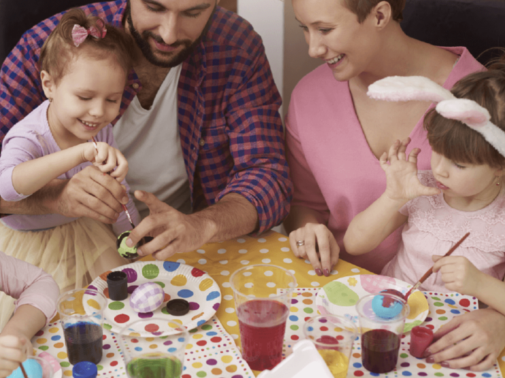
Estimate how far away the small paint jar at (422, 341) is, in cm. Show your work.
Opposite edges: (420, 325), (420, 358)
True size ≈ 5.7 cm
Size in pixels = 358 − 325 = 33 px
Focal length ≈ 670 px
Depth = focal length × true size ÷ size in pixels = 670 × 5.7 ÷ 33 = 115.7 cm
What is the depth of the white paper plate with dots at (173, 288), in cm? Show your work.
Opposite edges: (90, 285), (213, 279)
True size ≈ 25.2 cm
Size in pixels = √((213 − 90)² + (285 − 279)²) = 123 px
Depth = focal length × true size ÷ size in pixels = 670 × 25.2 ÷ 123 = 137.3 cm
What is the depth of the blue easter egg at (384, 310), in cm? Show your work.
Opposite edges: (371, 306), (402, 306)
True size ≈ 5.4 cm
Size in pixels = 402 − 371 = 31 px
Depth = focal length × true size ÷ size in pixels = 670 × 5.4 ÷ 31 = 116.7 cm
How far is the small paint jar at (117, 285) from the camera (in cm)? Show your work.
Opposite edges: (117, 270), (117, 300)
True size ≈ 6.0 cm
Size in pixels = 300 − 270 = 30 px
Depth = focal length × true size ÷ size in pixels = 670 × 6.0 ÷ 30 = 134.0 cm
